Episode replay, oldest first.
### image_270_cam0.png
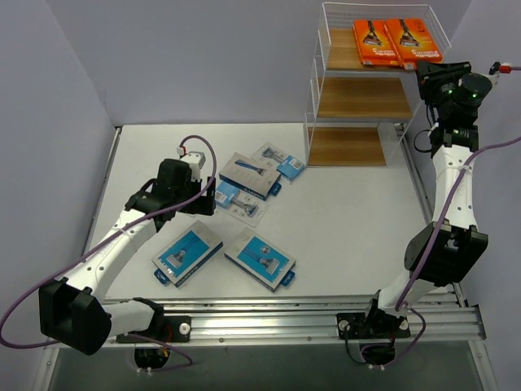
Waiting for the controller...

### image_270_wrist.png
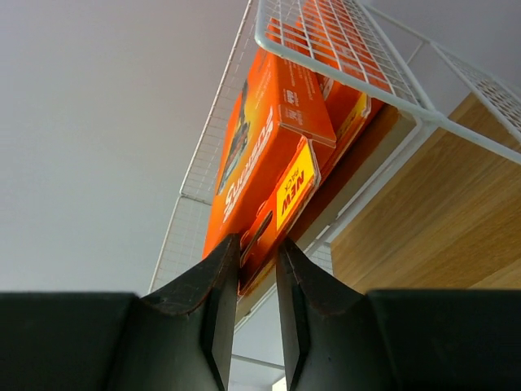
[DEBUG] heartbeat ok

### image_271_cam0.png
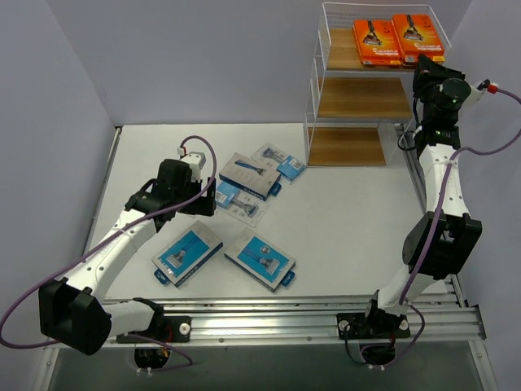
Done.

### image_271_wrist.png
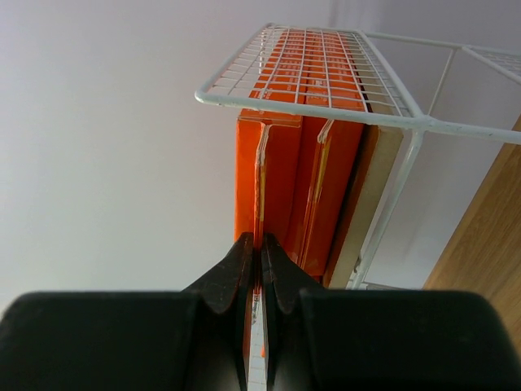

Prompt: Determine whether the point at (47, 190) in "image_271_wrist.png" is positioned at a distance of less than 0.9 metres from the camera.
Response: Yes

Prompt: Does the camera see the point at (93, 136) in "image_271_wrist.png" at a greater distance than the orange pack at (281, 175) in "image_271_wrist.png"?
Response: Yes

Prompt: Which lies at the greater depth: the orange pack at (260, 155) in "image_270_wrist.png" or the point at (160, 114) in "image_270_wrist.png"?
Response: point at (160, 114) in "image_270_wrist.png"

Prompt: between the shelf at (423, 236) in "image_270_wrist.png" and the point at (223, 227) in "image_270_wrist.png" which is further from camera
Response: shelf at (423, 236) in "image_270_wrist.png"

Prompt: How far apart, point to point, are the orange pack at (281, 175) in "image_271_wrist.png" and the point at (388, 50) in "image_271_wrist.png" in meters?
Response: 0.233

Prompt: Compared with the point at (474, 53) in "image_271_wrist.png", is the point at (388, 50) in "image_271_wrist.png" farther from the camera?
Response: Yes

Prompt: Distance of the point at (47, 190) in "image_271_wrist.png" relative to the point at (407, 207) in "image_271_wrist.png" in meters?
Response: 0.467

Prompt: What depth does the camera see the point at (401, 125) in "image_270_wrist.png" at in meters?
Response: 0.135

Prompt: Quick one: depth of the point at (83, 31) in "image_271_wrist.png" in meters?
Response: 0.314

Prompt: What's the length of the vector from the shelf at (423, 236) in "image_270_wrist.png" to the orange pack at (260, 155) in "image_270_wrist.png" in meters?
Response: 0.256

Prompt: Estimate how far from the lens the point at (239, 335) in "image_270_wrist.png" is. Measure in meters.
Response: 0.815

